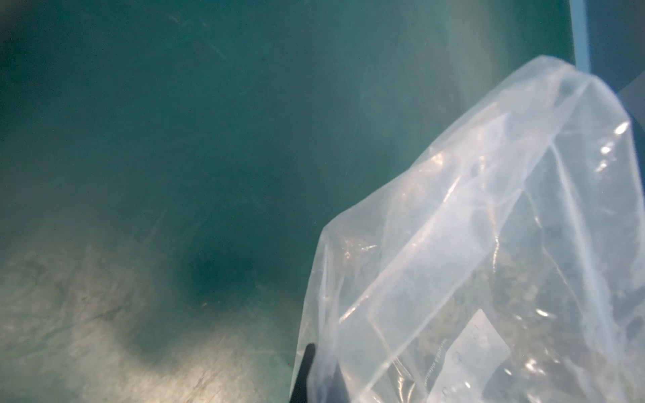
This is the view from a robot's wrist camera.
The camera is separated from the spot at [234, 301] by 0.112 metres.
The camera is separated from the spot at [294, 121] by 0.119 metres.
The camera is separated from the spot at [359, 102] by 0.137 metres.
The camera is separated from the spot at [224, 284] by 0.109 metres.
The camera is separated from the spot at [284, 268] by 0.123 metres.
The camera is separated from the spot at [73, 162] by 0.081 metres.
